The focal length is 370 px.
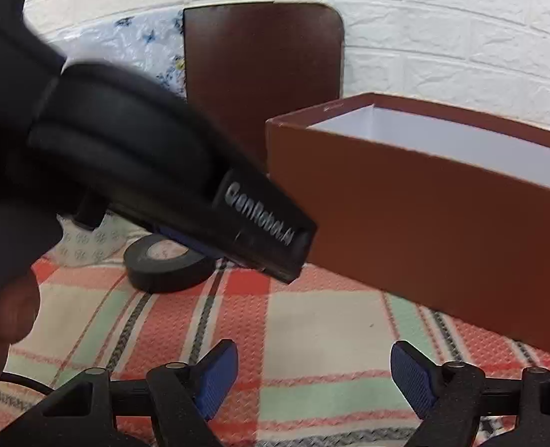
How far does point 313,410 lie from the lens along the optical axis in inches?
6.20

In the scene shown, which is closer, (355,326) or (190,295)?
(355,326)

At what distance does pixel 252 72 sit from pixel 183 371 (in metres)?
0.423

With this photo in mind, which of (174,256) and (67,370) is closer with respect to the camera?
(67,370)

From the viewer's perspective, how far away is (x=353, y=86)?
0.466 metres

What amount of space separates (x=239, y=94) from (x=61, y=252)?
0.957 feet

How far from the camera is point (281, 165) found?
232mm

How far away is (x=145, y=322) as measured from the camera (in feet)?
0.736

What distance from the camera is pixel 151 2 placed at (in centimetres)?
43.7

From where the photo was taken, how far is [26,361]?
18.6 cm

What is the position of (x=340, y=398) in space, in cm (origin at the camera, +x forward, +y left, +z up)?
(16.3, -3.1, -8.5)

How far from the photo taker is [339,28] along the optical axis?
41.9 cm

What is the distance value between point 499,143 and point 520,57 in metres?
0.253

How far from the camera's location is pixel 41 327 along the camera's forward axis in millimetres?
218

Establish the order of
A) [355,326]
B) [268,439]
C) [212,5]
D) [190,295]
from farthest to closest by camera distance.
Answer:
[212,5]
[190,295]
[355,326]
[268,439]

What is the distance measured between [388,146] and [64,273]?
277 mm

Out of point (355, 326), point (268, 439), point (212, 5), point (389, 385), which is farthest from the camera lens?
point (212, 5)

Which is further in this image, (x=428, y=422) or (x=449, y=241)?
(x=449, y=241)

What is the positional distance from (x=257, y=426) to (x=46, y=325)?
171 mm

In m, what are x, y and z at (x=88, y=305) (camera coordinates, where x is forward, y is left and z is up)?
(0.243, 0.138, -0.056)

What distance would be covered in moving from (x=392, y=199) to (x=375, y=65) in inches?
13.20

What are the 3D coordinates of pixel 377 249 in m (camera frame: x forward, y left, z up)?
(0.212, -0.060, -0.015)

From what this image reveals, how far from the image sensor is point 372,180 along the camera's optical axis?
7.63 inches
